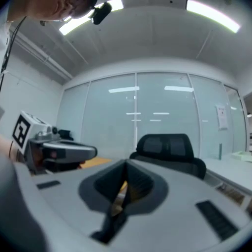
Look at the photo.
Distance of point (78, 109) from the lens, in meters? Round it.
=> 1.44 m, roughly.
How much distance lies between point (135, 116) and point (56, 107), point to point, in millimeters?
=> Around 2231 mm.
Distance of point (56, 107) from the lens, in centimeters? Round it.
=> Roughly 161 cm.
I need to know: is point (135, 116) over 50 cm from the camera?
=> yep
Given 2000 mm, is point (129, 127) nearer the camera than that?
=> yep
